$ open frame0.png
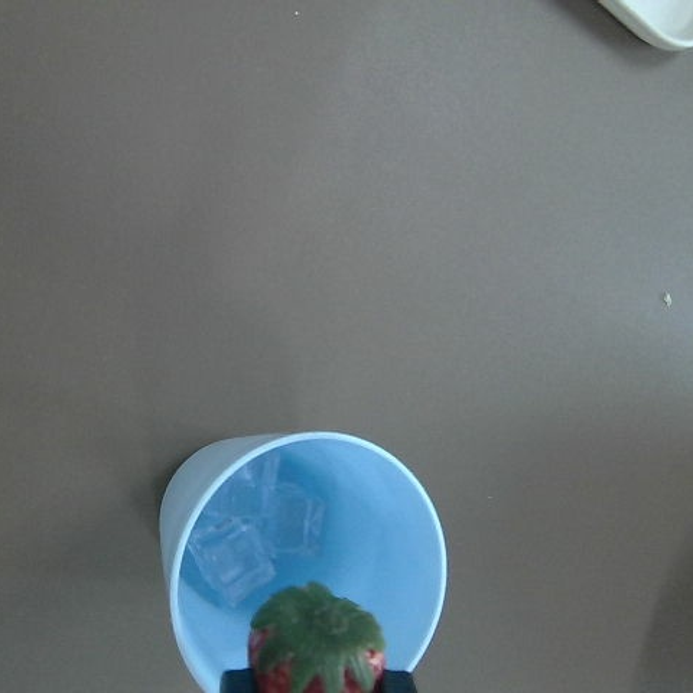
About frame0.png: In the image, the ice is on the left.
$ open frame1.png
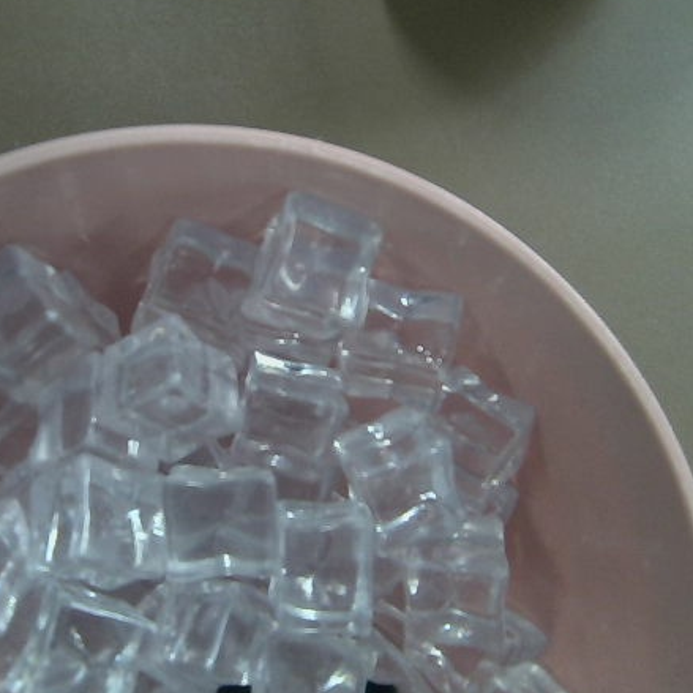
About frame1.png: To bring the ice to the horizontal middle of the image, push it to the right.
